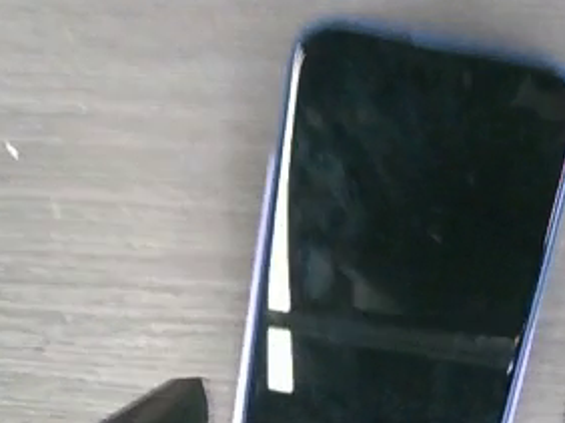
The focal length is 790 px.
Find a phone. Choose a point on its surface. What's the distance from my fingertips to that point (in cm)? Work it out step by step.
Where the fingertips would meet: pixel (383, 408), depth: about 14.9 cm
Phone: pixel (427, 149), depth: about 19.2 cm
Ahead = object depth - fingertip depth = 19.2 - 14.9 = 4.3 cm
Right of the fingertips: about 1.0 cm
Down from the fingertips: about -5.8 cm
Total distance = sqrt(ahead^2 + right^2 + down^2) = sqrt(4.3^2 + 1.0^2 + (-5.8)^2) = 7.3 cm
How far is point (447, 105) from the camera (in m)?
0.189
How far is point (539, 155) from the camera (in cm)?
18.9
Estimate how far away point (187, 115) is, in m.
0.210
